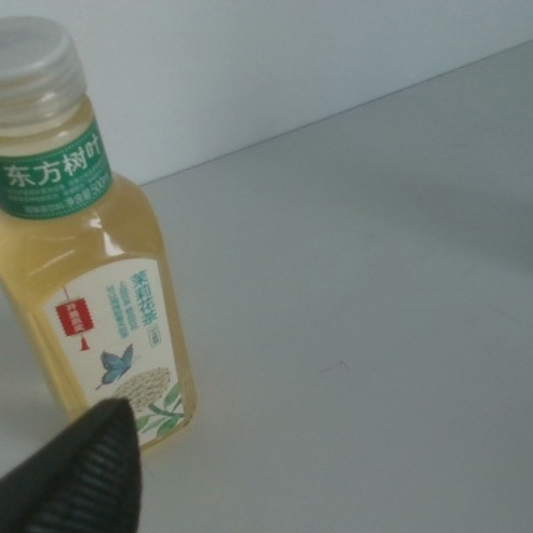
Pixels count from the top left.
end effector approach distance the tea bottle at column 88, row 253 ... 0.13 metres
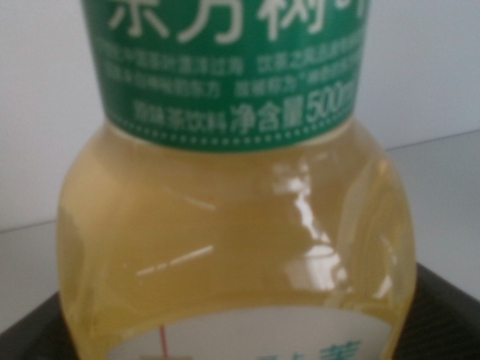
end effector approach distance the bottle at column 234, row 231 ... 0.17 metres
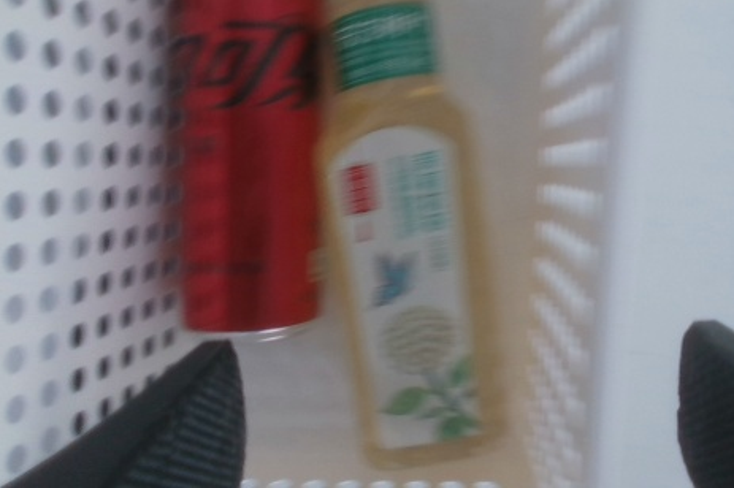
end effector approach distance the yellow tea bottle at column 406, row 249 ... 0.12 metres
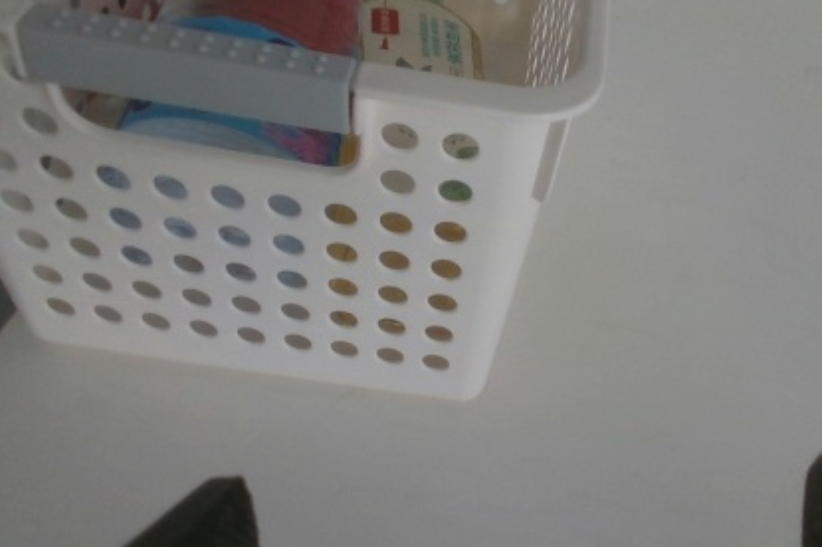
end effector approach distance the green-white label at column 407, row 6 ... 0.28 metres
